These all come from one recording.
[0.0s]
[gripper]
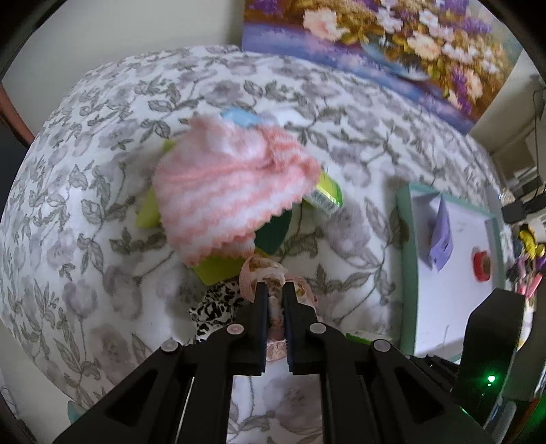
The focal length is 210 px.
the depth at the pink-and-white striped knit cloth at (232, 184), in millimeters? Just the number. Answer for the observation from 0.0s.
148
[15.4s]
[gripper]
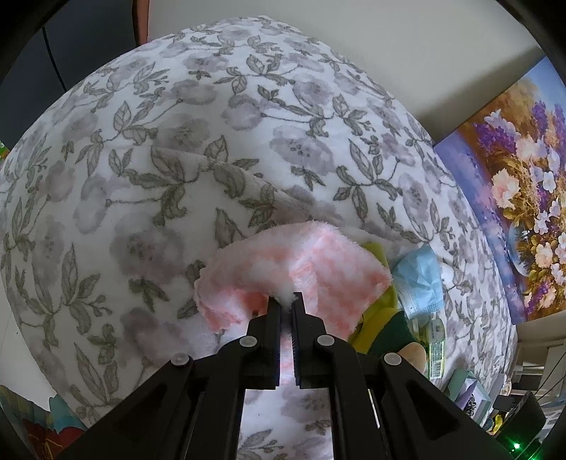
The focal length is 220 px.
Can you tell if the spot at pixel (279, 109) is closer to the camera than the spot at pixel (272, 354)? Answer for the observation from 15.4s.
no
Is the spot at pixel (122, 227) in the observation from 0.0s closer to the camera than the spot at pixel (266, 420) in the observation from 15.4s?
no
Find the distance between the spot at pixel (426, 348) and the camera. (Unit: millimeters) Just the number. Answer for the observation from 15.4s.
187
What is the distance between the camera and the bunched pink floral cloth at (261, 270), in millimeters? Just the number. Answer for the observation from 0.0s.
137
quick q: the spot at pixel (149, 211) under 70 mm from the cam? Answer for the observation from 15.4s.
no
